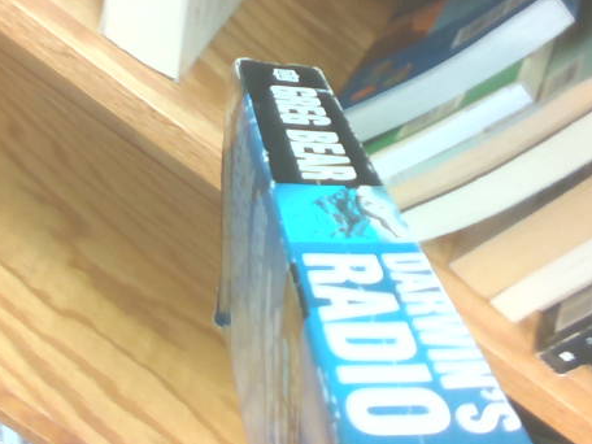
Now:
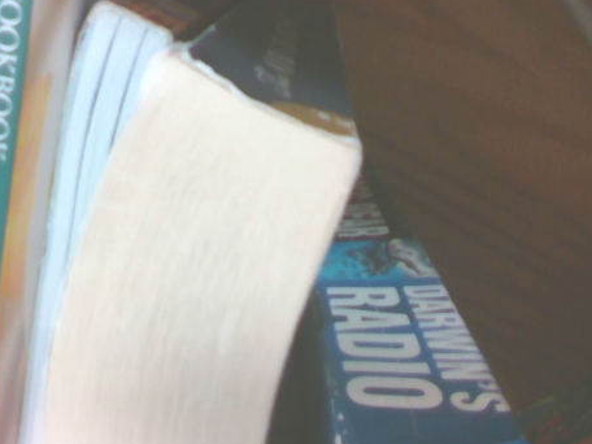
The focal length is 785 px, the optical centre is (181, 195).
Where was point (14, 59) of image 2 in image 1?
out of view
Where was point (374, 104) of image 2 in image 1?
out of view
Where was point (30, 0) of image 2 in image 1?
out of view
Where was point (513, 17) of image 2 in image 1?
out of view
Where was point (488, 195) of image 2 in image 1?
out of view
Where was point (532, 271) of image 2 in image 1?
out of view
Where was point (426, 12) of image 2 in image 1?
out of view
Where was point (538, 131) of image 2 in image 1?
out of view
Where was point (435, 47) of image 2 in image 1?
out of view
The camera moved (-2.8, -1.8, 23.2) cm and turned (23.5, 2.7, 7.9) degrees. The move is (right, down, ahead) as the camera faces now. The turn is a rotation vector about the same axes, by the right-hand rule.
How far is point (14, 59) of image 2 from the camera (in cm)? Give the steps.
Same point in image 1: out of view, so can't triangulate
Depth ≈ 13.2 cm
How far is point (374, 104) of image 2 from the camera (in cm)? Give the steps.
Same point in image 1: out of view, so can't triangulate
Depth ≈ 41.4 cm
